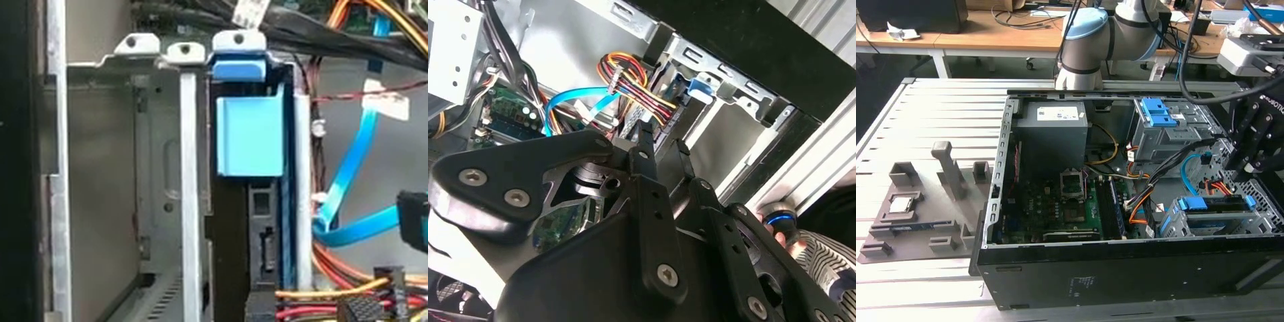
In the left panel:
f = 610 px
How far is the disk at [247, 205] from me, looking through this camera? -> Approx. 8.1 inches
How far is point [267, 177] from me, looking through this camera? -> Approx. 8.0 inches
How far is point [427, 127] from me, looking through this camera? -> Approx. 13.4 inches
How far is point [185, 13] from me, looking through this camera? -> Approx. 11.1 inches
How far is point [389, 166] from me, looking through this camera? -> Approx. 13.7 inches
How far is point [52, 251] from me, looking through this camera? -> Approx. 8.0 inches
